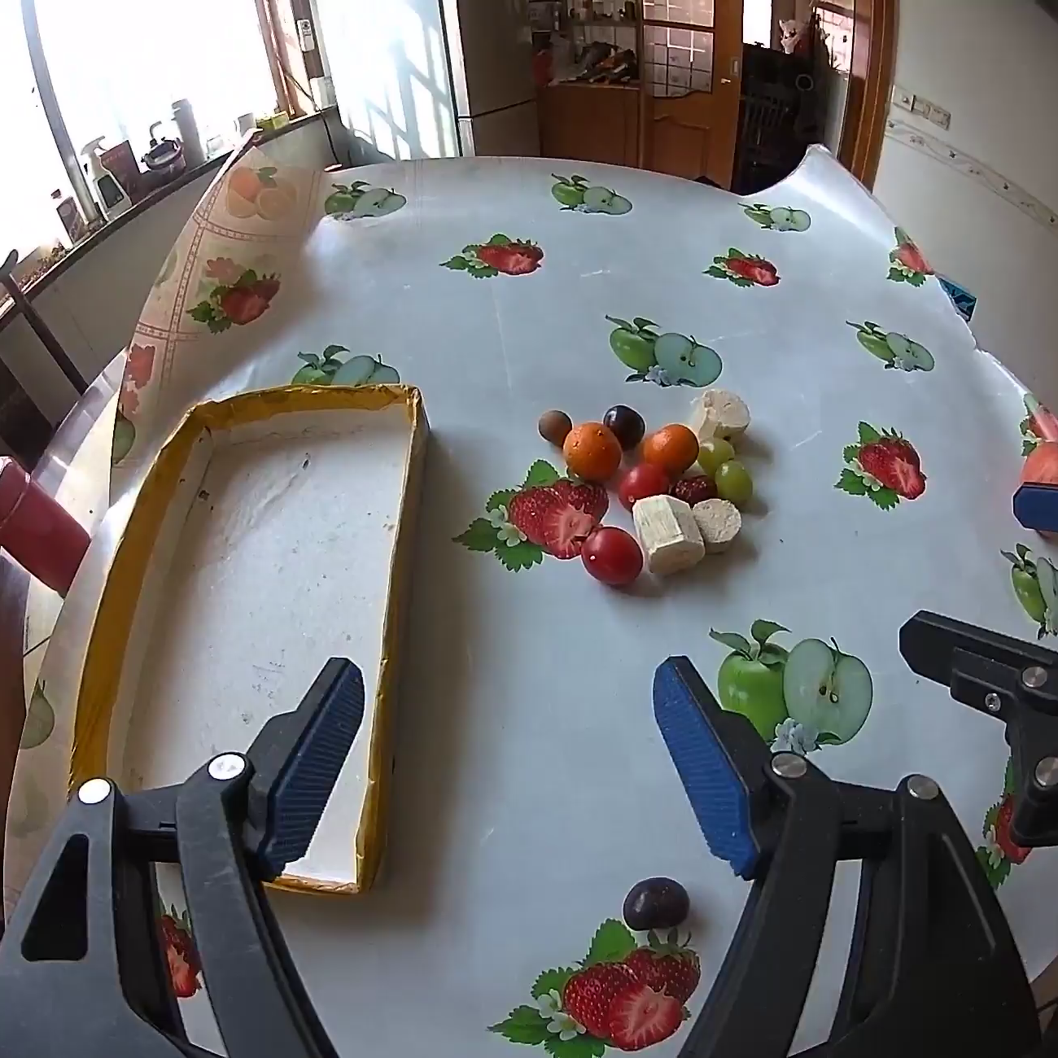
Operator: Suppose someone stood far beyond both objects, looking straight back toward the camera. Which would be nearer to them, the cherry tomato at (611, 556) or the dark purple round fruit at (656, 902)?
Robot: the cherry tomato
Operator: After mirroring the image top-to-bottom, which would appear higher, the dark purple round fruit at (656, 902) or the cherry tomato at (611, 556)?
Robot: the dark purple round fruit
Operator: If you rotated this photo by 180 degrees, would the dark purple round fruit at (656, 902) be the higher of the two, compared with the cherry tomato at (611, 556)?
Robot: yes
